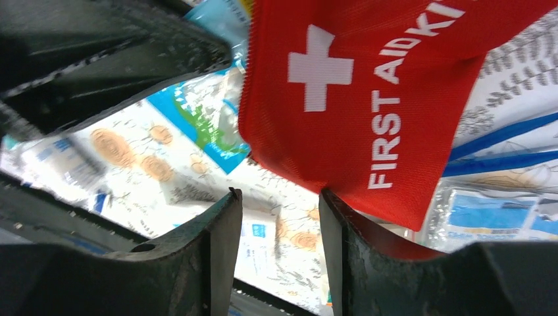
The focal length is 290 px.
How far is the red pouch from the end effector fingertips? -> ~7.6 centimeters
